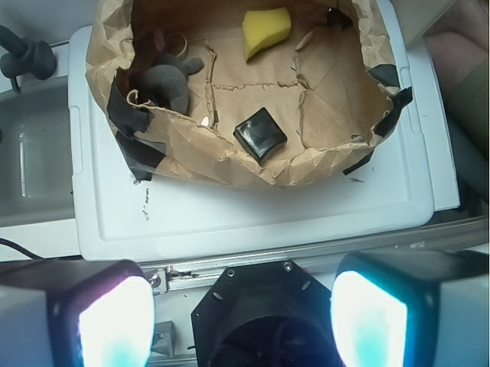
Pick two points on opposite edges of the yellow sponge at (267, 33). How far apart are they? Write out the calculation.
Actual span ≈ 5.0 cm
Endpoints: (244, 36), (289, 31)
Span in the image = sqrt((289 - 244)^2 + (36 - 31)^2) = 45 px
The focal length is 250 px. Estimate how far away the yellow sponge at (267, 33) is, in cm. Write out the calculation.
Distance from the camera = focal length * actual span / span in the image = 250 * 5.0 / 45 = 27.8 cm
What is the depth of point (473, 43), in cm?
39.6
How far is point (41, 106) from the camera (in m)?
0.297
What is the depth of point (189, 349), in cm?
26.8
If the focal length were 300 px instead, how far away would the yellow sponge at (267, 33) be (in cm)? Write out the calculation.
Distance from the camera = focal length * actual span / span in the image = 300 * 5.0 / 45 = 33.3 cm
